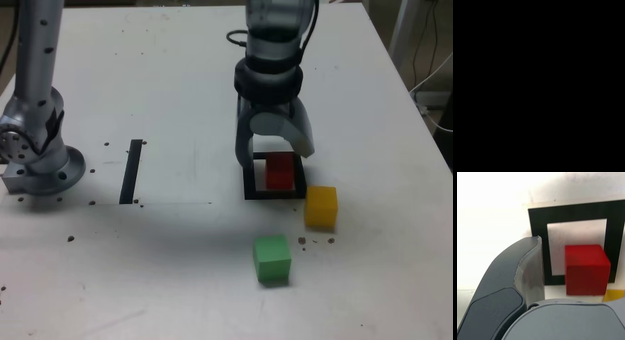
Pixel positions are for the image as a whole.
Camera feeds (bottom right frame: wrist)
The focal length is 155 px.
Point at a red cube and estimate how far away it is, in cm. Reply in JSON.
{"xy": [587, 269], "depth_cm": 14.3}
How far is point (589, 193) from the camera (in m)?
0.14
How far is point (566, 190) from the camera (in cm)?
14.6
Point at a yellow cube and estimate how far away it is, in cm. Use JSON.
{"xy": [614, 295], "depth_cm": 20.4}
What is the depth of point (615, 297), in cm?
20.3
